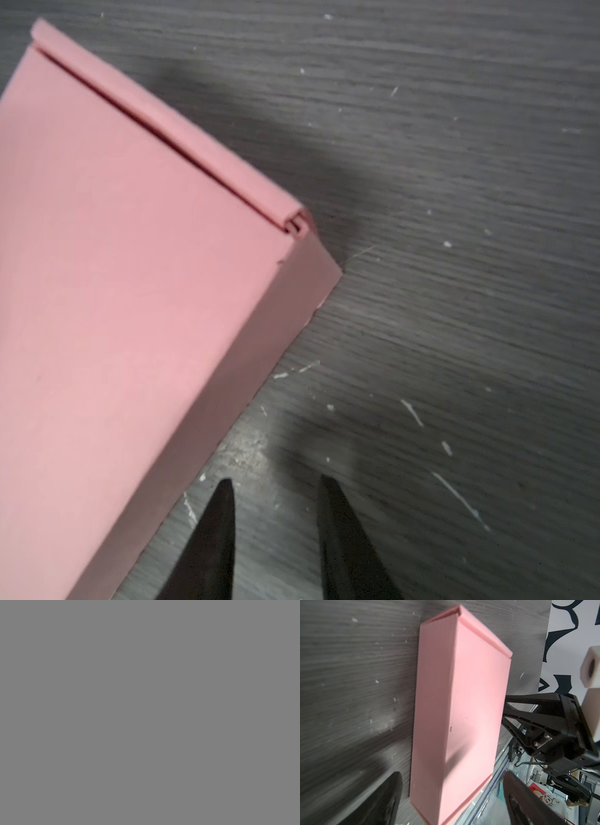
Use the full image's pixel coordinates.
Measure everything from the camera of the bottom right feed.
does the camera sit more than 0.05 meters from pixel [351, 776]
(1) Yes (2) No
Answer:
1
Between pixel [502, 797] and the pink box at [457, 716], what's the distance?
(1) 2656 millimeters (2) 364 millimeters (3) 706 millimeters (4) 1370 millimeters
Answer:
2
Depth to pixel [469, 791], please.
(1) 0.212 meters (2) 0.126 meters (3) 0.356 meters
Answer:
2
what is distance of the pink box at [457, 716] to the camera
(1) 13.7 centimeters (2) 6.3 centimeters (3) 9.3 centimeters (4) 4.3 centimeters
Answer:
3
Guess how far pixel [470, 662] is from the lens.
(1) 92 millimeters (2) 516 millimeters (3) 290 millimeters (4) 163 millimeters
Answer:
1
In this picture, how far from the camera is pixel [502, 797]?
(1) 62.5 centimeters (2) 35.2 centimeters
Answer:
2
